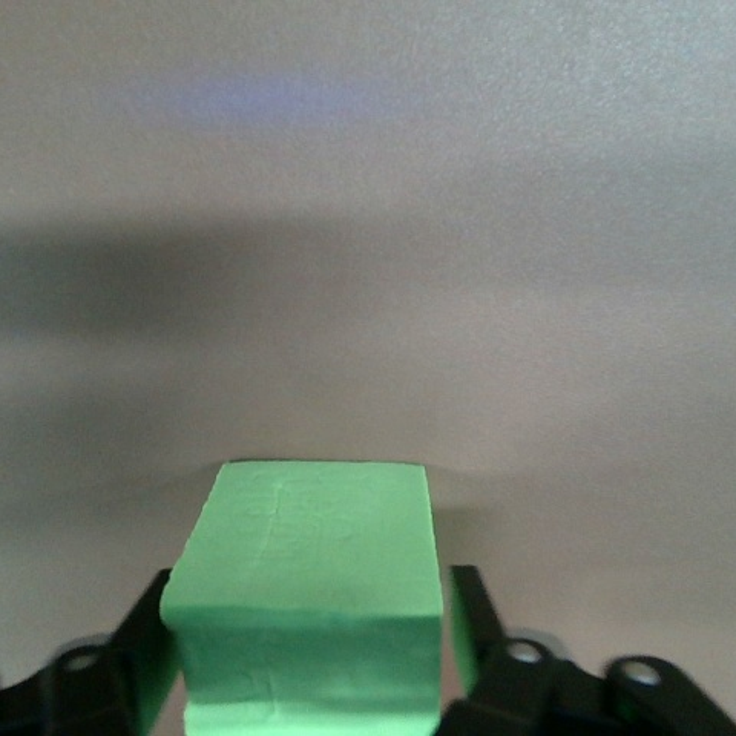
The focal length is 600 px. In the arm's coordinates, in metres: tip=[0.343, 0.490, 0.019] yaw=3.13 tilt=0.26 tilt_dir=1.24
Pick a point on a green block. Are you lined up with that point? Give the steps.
Green block: at (302, 597)
Where the gripper would land: (320, 586)
Error right in the image ≈ 0.003 m
Error up in the image ≈ 0.028 m
Image right, in the arm's axes = (cos(yaw), sin(yaw)) = (cos(3.13), sin(3.13)) = (-1.000, 0.012)
Image up, in the arm's axes = (-sin(yaw), cos(yaw)) = (-0.012, -1.000)
Move = error right × image right + error up × image up = 0.003 × (-1.000, 0.012) + 0.028 × (-0.012, -1.000) = (-0.003, -0.028) m
Goal = tip + move = (0.343, 0.490) + (-0.003, -0.028) = (0.340, 0.462) m
Distance to move = √((-0.003)² + (-0.028)²) = 0.028 m
Lined up (within 0.02 m)? 0.028 ≥ 0.02, so no
